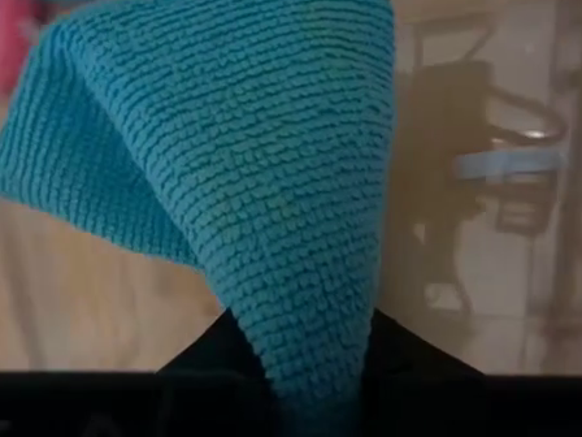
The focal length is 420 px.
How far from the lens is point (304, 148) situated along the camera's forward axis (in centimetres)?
7.5

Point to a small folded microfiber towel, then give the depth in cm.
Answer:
[231,178], 7.3 cm

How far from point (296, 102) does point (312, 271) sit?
31mm

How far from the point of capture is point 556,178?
0.154 metres

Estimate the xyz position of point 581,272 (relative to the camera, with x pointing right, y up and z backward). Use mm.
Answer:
(105, -20, -160)

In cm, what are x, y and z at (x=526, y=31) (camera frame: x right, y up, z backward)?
(7.8, 6.2, -14.6)

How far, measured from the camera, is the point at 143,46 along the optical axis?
3.07 inches

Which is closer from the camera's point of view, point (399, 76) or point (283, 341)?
point (283, 341)

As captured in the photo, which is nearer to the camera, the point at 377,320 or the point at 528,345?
the point at 377,320

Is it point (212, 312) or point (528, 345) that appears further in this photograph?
point (212, 312)

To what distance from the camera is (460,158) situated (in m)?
0.160

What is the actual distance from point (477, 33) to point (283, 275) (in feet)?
0.413

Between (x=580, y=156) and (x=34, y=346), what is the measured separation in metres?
0.298

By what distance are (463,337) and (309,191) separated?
13.4 centimetres

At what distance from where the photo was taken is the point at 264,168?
74 millimetres

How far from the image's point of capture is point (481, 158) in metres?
0.158

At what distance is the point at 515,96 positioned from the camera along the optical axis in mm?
151

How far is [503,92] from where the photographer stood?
152 mm
